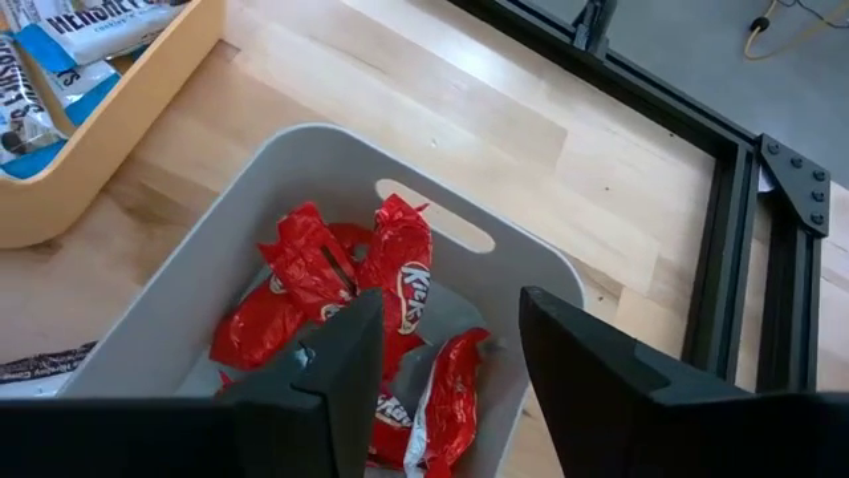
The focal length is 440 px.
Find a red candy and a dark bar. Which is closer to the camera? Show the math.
Red candy: pixel (393, 271), depth ≈ 18.2 cm
Dark bar: pixel (714, 323), depth ≈ 25.6 cm
Comparison: 18.2 < 25.6
Answer: red candy
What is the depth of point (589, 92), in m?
0.322
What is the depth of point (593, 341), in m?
0.079
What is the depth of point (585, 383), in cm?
7.9
